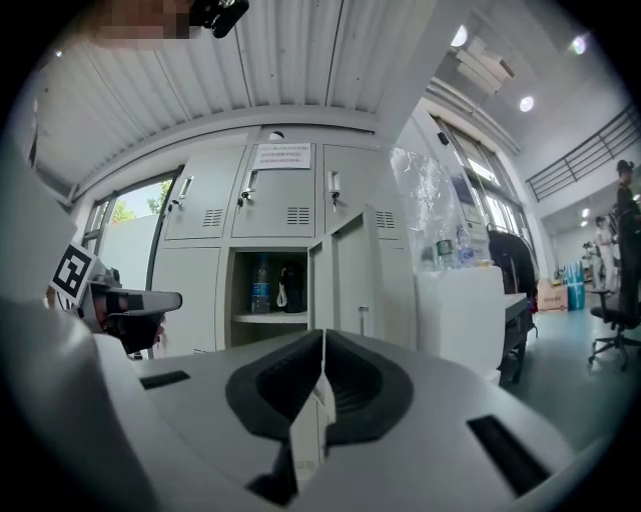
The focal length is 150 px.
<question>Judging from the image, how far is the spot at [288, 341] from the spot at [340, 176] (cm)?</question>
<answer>Approximately 55.6 centimetres</answer>
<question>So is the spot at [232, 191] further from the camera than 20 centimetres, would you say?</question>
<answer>Yes</answer>
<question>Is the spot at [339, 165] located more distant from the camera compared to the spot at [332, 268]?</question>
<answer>Yes</answer>
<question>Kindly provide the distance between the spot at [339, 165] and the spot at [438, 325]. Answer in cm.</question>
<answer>Approximately 64.9 centimetres</answer>
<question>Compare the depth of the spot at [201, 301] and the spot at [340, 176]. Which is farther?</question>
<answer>The spot at [340, 176]</answer>
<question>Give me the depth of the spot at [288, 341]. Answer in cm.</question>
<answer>Approximately 8.4 centimetres</answer>
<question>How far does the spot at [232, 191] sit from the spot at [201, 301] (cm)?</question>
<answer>Approximately 37.7 centimetres</answer>
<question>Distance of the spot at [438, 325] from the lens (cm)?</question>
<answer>Approximately 37.2 centimetres</answer>
